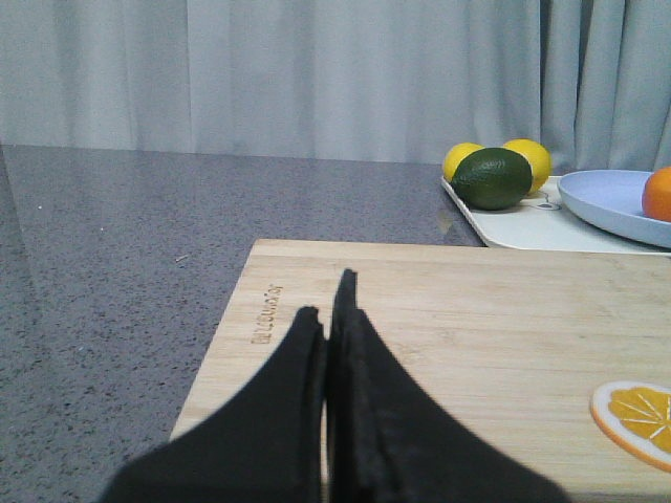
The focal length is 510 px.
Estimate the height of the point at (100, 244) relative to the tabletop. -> 0 millimeters
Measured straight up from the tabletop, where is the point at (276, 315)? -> 16 millimeters
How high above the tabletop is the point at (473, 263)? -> 15 millimeters
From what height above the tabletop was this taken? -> 167 millimeters
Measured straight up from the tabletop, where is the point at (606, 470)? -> 16 millimeters
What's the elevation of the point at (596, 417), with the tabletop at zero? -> 17 millimeters
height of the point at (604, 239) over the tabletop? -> 0 millimeters
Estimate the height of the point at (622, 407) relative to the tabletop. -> 19 millimeters
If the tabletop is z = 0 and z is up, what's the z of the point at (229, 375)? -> 16 millimeters
